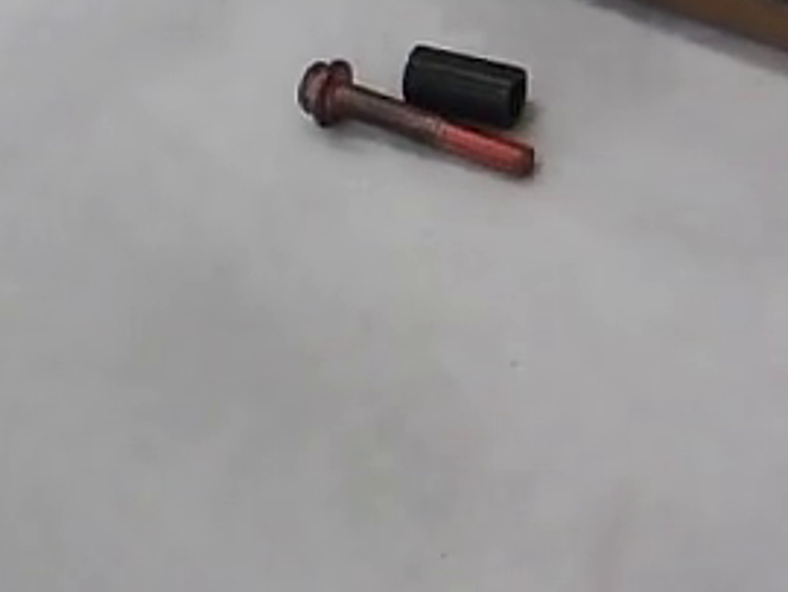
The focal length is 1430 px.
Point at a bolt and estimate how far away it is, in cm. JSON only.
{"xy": [418, 123], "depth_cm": 42.4}
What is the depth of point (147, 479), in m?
0.401
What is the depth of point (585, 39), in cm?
44.1
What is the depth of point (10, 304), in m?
0.434
